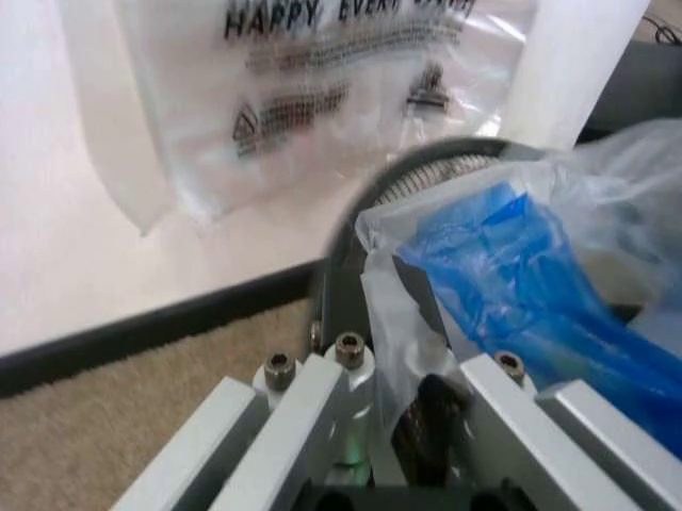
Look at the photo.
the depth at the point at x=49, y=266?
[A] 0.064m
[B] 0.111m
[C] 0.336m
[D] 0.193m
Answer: C
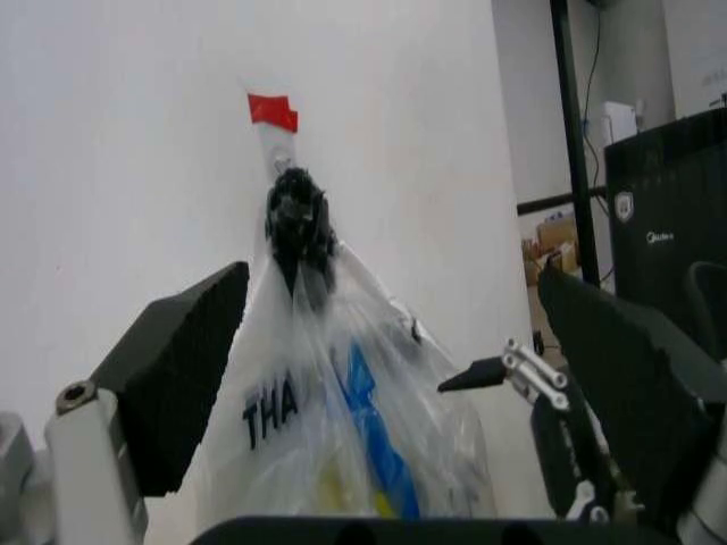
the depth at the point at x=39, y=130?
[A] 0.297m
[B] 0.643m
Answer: A
